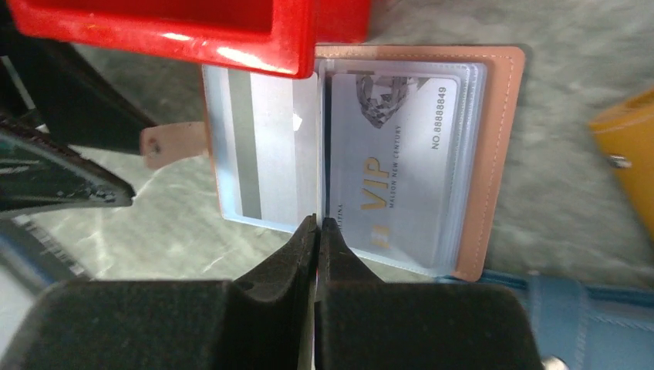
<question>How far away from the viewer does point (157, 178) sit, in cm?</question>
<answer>23.8 centimetres.</answer>
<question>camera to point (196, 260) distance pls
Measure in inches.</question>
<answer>9.9 inches.</answer>
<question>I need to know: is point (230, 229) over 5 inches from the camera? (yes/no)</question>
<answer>Yes.</answer>
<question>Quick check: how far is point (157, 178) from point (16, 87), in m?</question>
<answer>0.090 metres.</answer>
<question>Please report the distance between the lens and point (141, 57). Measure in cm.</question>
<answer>20.7 centimetres.</answer>
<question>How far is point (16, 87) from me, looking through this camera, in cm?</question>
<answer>19.2 centimetres.</answer>
